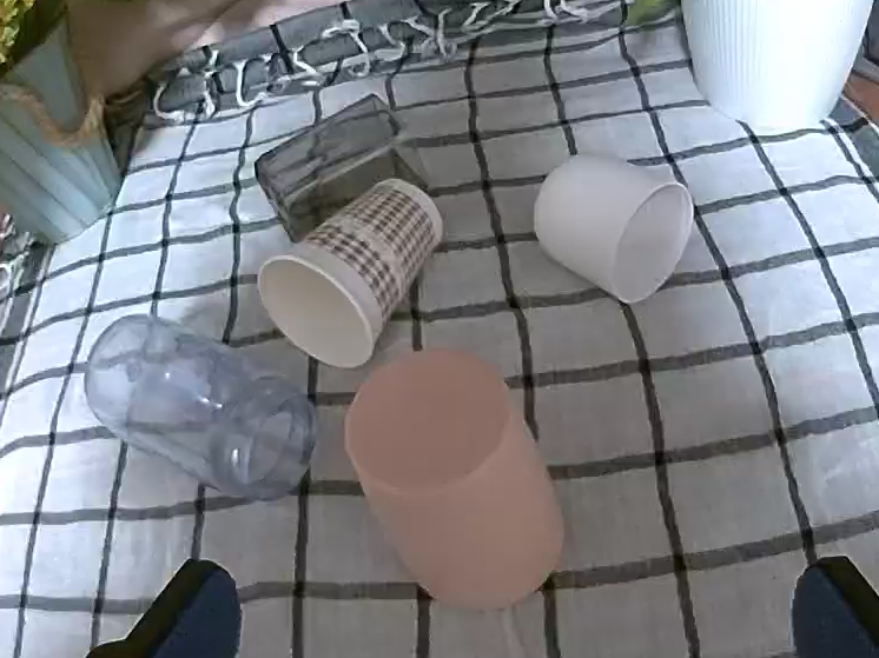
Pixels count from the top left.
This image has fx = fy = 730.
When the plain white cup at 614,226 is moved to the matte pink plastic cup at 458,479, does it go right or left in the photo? Left.
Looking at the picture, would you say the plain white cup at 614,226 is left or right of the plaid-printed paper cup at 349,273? Right.
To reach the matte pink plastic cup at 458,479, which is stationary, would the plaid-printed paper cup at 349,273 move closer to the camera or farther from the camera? Closer.
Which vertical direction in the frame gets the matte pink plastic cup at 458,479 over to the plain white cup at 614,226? Up.
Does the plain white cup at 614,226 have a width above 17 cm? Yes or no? No.
